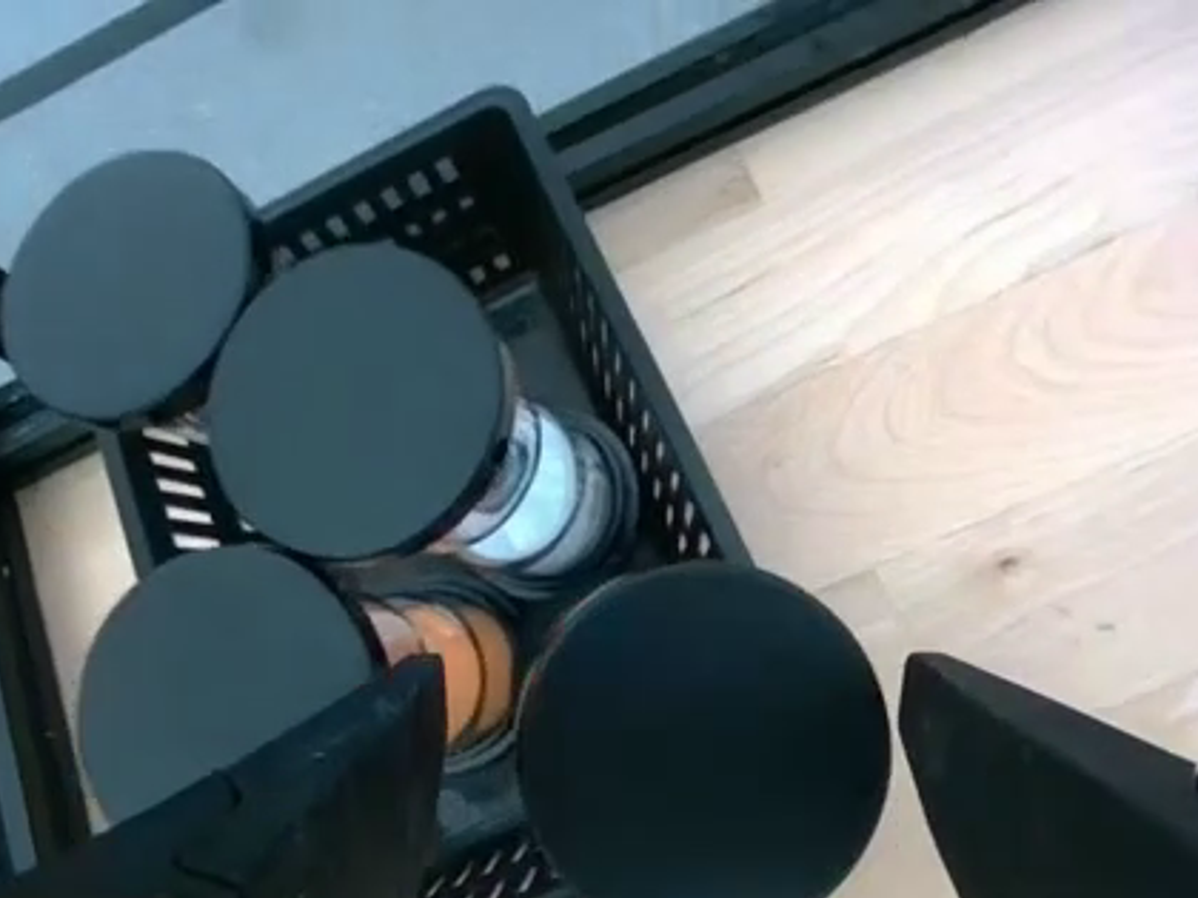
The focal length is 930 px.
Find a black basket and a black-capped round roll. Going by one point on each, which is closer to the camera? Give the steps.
Black basket: at (457, 189), depth ≈ 20.9 cm
Black-capped round roll: at (135, 272), depth ≈ 15.1 cm
Depths: 15.1 < 20.9
Closer: black-capped round roll
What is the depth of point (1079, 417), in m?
0.207
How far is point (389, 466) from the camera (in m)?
0.127
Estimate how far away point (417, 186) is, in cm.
20.4
